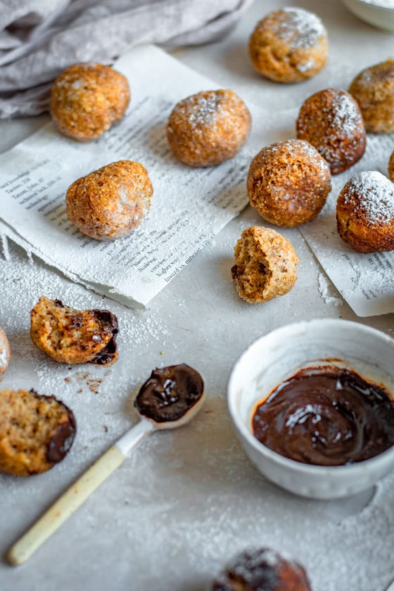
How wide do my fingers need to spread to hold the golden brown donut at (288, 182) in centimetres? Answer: 4
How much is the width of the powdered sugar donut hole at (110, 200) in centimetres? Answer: 4
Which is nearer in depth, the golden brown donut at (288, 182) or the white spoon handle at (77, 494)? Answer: white spoon handle
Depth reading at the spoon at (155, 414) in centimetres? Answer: 43
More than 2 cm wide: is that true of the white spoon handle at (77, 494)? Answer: no
